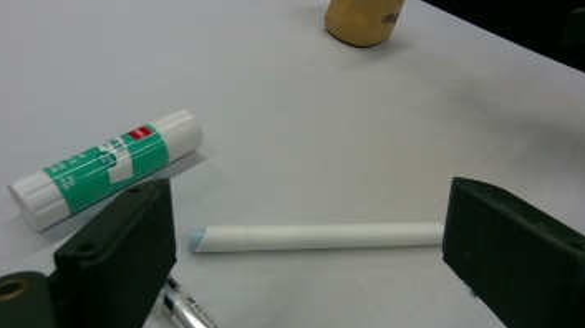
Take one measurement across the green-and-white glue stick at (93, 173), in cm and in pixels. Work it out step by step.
Actual size ≈ 9.5 cm
Edge pixels: (22, 209), (196, 123)
Size in pixels = sqrt((196 - 22)^2 + (209 - 123)^2) = 194 px
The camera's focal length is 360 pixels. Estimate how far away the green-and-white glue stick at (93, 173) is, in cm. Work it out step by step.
Depth = focal length * actual size / size in pixels = 360 * 9.5 / 194 = 17.6 cm
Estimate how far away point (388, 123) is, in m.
0.294
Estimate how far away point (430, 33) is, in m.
0.473
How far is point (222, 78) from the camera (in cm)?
29.5
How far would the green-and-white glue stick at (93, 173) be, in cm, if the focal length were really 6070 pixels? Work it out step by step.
Depth = focal length * actual size / size in pixels = 6070 * 9.5 / 194 = 297.2 cm
